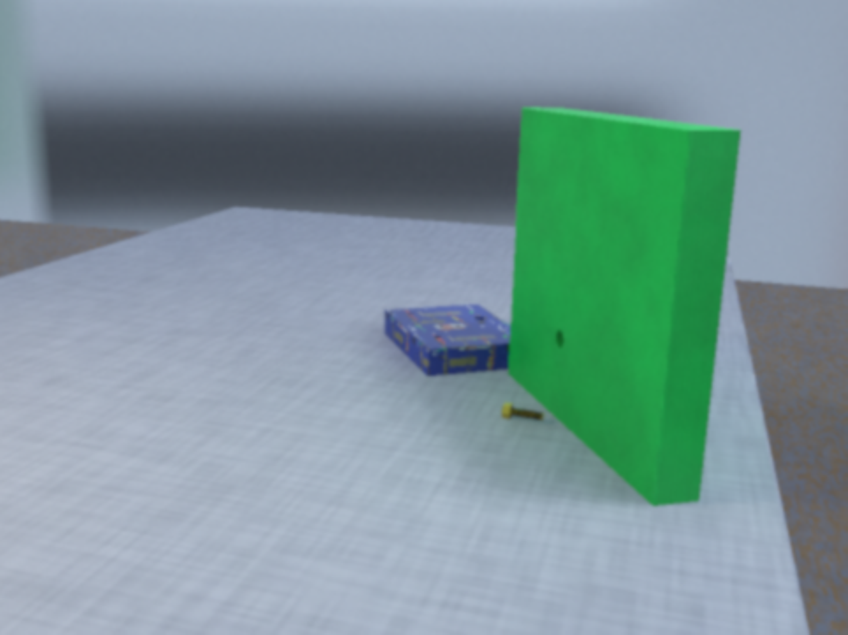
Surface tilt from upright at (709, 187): 0 degrees
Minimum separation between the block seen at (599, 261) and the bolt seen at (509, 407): 1 centimeter
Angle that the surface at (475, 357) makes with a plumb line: 0 degrees
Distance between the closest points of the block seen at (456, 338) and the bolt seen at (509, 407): 8 centimeters
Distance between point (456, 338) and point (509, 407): 11 centimeters
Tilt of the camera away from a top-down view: 74 degrees
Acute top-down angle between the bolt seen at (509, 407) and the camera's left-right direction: 21 degrees
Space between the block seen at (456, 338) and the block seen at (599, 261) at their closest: 1 centimeter
